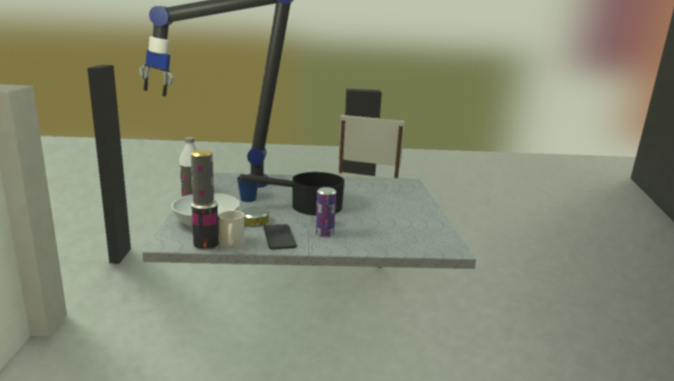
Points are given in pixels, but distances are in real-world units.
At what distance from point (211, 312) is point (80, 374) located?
2.144 ft

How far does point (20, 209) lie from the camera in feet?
6.718

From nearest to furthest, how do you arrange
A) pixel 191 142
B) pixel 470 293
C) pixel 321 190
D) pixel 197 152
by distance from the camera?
pixel 197 152 → pixel 321 190 → pixel 191 142 → pixel 470 293

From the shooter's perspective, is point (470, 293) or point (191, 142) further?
point (470, 293)

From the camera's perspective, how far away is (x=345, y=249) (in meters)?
1.333

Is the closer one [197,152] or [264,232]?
[197,152]

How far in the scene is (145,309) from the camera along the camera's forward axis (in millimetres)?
2500

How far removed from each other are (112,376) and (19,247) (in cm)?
68.1

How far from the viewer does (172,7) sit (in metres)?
1.604

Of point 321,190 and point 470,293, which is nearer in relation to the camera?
point 321,190

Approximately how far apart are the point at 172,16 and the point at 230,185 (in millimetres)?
595

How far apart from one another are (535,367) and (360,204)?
1237 mm

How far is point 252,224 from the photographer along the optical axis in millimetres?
1435

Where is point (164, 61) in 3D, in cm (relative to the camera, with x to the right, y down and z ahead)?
(-57.4, -43.1, 164.7)

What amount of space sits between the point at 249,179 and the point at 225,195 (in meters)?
0.090

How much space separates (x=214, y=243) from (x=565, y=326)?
2.035 metres

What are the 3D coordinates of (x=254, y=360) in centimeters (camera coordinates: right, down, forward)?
(-36.3, 74.9, 217.2)

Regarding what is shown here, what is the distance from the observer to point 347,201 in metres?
1.688

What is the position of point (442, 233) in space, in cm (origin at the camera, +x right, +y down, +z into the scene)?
(31.3, 12.9, 146.5)

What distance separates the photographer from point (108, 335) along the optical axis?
89.83 inches

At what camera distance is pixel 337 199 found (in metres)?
1.562

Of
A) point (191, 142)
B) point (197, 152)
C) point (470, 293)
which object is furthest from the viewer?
point (470, 293)

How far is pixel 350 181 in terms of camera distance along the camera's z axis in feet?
6.253
